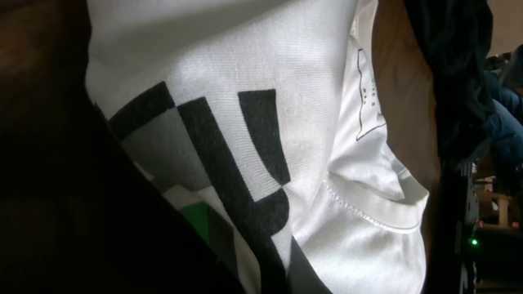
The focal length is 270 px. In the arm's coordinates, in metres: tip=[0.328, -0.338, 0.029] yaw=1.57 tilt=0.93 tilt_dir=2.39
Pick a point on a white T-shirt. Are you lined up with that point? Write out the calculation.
White T-shirt: pixel (231, 86)
Going straight down, the gripper lands at: (205, 229)
Offset right in the picture ≈ -0.025 m, after correcting for the viewing angle (in raw pixels, the point is right of the landing spot)
Offset up in the picture ≈ 0.047 m
Picture right, in the arm's axes = (cos(yaw), sin(yaw)) = (cos(1.57), sin(1.57)) = (0.001, 1.000)
Picture up, in the arm's axes = (-sin(yaw), cos(yaw)) = (-1.000, 0.001)
Move = offset right · picture right + offset up · picture up = -0.025 · (0.001, 1.000) + 0.047 · (-1.000, 0.001) = (-0.047, -0.025) m
New position = tip + move = (0.328, -0.338) + (-0.047, -0.025) = (0.281, -0.363) m
Distance to move = √((-0.047)² + (-0.025)²) = 0.053 m
Lined up (within 0.02 m)? 0.053 ≥ 0.02, so no
